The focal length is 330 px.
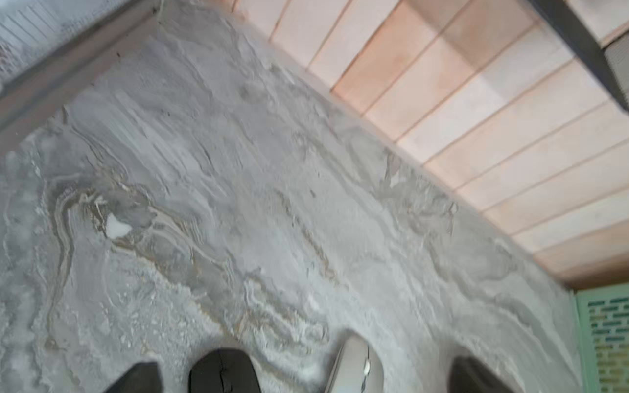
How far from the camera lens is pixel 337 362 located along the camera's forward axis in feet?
1.086

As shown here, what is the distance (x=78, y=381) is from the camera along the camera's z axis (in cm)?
23.3

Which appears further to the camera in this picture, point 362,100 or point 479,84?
point 362,100

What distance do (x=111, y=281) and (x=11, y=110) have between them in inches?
6.46

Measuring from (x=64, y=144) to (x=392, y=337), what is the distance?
0.379 metres

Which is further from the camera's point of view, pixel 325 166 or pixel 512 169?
pixel 512 169

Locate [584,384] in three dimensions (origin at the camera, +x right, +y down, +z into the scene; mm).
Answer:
(418, 271, 531)

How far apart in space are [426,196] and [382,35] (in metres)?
0.231

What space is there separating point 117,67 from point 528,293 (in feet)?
2.142

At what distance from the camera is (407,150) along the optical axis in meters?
0.545

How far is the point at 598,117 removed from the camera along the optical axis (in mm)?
440

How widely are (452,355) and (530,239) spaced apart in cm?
32.5

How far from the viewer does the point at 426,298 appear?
432 millimetres

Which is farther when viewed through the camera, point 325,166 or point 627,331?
point 627,331

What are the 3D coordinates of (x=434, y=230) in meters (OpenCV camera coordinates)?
(0.176, 0.047, 0.493)

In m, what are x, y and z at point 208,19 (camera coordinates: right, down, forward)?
(-0.142, -0.221, 0.427)

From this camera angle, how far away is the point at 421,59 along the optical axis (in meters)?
0.442

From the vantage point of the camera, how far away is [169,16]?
15.52 inches

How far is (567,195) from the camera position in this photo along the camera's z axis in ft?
1.758

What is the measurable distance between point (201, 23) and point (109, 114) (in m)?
0.180

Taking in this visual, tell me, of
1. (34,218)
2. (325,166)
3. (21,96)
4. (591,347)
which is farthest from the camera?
(591,347)

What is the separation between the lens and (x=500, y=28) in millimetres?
394

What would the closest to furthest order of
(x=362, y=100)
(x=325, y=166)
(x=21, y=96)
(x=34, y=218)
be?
(x=34, y=218) → (x=21, y=96) → (x=325, y=166) → (x=362, y=100)
